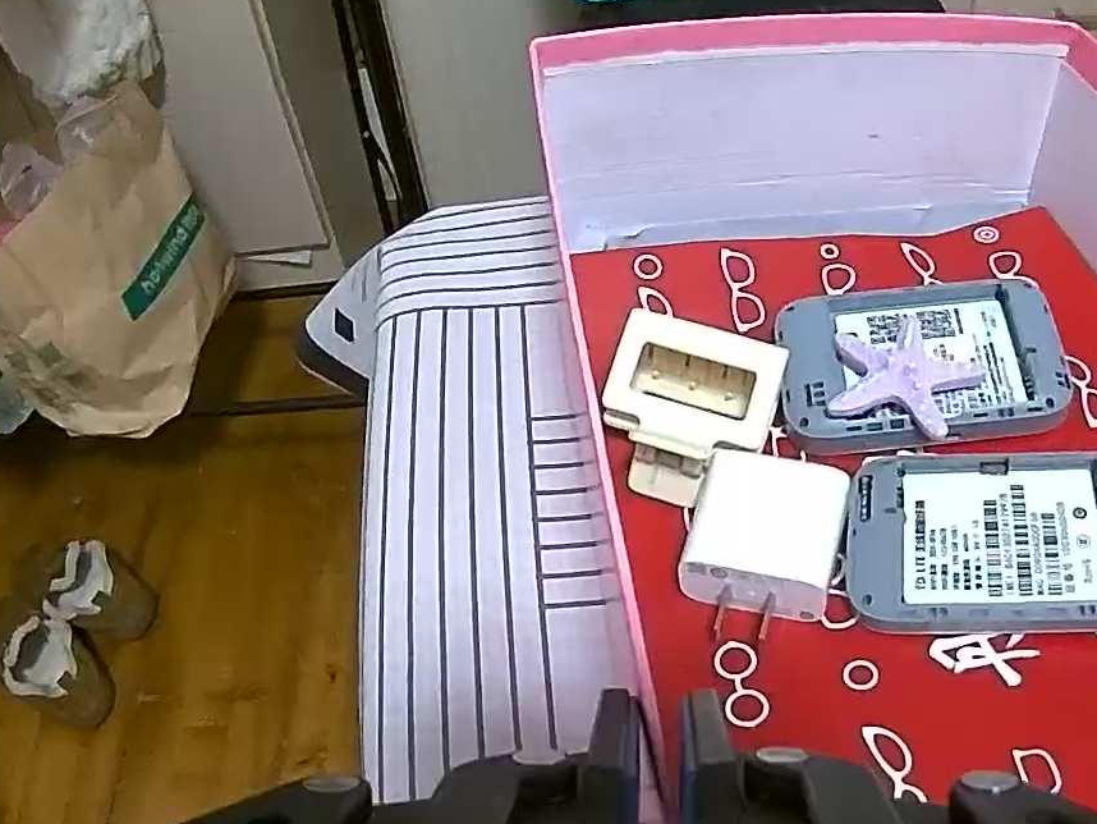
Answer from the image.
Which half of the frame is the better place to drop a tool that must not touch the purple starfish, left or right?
left

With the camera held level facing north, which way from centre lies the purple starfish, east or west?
east

